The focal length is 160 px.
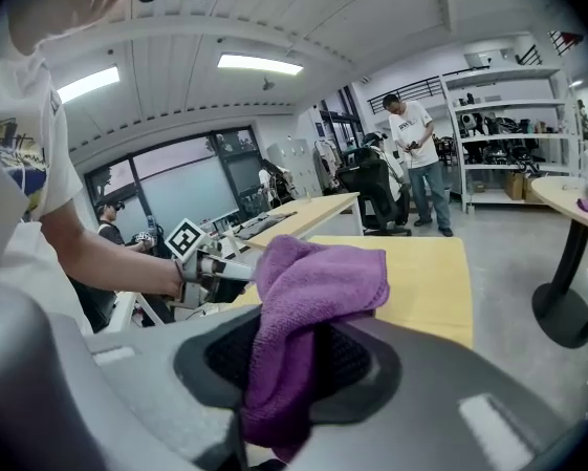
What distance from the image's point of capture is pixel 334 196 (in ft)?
4.72

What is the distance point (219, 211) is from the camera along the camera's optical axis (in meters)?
3.05

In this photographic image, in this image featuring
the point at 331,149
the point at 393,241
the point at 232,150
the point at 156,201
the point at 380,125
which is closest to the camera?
the point at 393,241

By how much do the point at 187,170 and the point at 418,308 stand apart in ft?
11.66

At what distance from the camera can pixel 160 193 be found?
231.5 cm

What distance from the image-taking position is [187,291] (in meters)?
0.25

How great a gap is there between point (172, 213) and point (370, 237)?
126.02 inches

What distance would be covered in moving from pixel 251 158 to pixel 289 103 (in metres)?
1.79

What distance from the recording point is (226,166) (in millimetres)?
3014

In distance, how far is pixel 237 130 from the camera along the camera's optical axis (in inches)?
120.86

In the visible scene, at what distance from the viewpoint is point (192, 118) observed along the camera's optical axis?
2140 millimetres

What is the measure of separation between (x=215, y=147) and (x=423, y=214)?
3.81 metres

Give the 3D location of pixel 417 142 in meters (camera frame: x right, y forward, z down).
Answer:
(1.352, 1.327, -1.004)

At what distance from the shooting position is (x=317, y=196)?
3680 mm

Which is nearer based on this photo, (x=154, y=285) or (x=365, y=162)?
(x=154, y=285)

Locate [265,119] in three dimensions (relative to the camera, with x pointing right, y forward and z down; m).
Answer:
(-0.636, 3.120, -2.675)

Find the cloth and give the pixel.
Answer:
[310, 292]

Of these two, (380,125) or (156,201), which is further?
(380,125)
